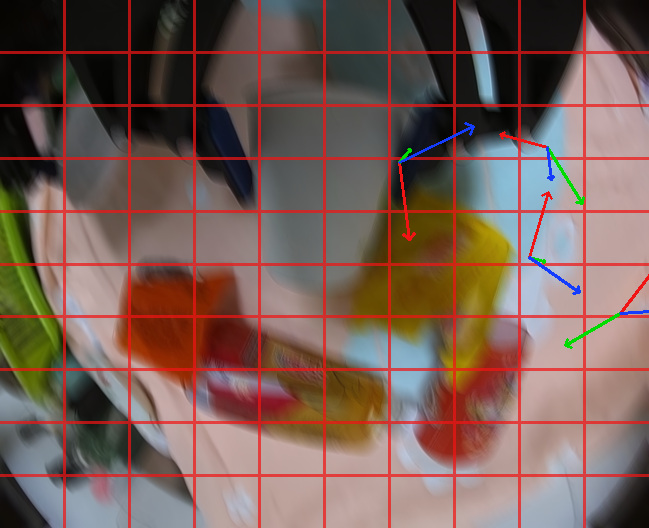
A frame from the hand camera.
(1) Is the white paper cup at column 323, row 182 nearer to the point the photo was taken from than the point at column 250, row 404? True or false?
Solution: true
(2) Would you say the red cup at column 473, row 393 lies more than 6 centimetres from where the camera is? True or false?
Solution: true
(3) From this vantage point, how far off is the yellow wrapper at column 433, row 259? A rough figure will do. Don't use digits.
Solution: thirteen centimetres
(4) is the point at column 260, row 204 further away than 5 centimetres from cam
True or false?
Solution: true
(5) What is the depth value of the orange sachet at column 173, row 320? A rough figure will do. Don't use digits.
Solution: fifteen centimetres
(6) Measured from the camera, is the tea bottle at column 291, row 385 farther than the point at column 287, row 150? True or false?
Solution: true
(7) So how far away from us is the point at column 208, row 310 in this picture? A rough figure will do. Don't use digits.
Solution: fifteen centimetres
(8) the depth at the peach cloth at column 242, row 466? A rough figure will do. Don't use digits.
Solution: twenty-two centimetres
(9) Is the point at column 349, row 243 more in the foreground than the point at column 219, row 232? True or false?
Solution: true
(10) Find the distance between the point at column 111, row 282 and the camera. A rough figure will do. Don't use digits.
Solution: twenty centimetres
